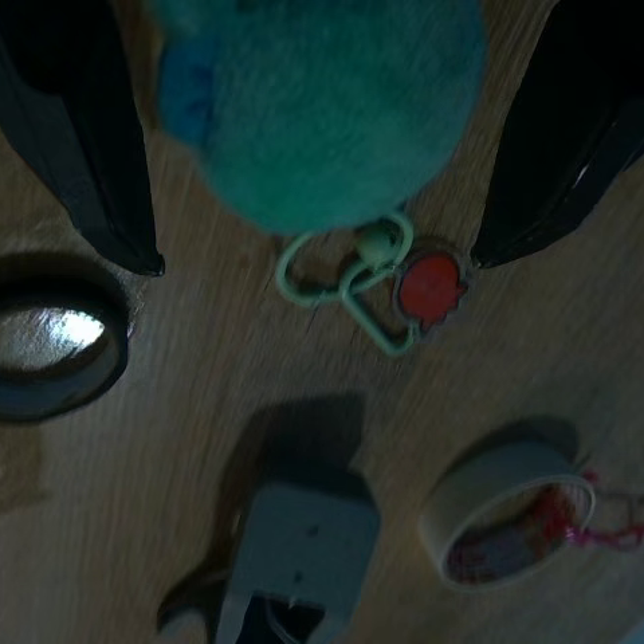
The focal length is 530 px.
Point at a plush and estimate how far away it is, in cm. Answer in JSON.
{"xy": [318, 110], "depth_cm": 10.3}
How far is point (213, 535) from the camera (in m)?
0.251
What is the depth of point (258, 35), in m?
0.096
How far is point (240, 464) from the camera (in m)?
0.228
